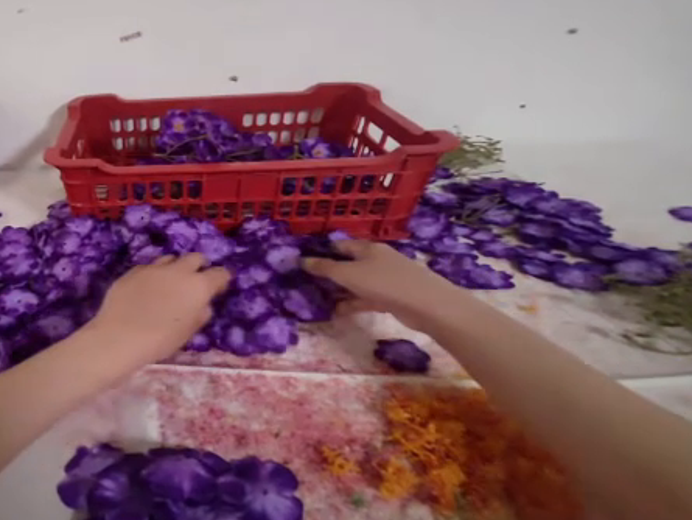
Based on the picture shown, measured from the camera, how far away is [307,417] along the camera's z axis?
1.224ft

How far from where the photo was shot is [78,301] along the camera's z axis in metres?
0.39

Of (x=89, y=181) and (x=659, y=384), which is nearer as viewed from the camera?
(x=89, y=181)

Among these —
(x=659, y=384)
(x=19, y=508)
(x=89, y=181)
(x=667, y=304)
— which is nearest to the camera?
(x=19, y=508)

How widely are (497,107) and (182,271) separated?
1.869ft

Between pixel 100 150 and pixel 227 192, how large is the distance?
24.6cm

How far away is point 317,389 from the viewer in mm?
397

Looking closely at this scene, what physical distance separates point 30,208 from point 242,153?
0.28m

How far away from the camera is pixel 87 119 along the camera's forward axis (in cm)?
53.9

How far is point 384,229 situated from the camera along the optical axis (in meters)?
0.58

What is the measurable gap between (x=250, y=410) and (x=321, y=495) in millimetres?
71

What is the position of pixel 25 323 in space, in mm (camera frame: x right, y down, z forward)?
(-250, 77, 352)

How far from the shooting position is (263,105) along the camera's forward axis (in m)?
0.65

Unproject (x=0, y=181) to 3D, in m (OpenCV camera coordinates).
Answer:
(-0.450, -0.141, 0.554)

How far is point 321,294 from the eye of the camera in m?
0.45

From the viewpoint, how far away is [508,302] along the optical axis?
1.729 feet

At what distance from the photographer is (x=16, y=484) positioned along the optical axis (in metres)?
0.27

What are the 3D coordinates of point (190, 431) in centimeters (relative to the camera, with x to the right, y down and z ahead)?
(-9.9, 15.5, 33.6)

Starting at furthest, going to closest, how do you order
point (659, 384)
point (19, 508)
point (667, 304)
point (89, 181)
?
point (667, 304) → point (659, 384) → point (89, 181) → point (19, 508)

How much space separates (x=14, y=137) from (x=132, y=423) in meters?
0.53

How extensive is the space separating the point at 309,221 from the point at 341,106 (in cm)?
24.7

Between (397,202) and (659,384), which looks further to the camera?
(397,202)
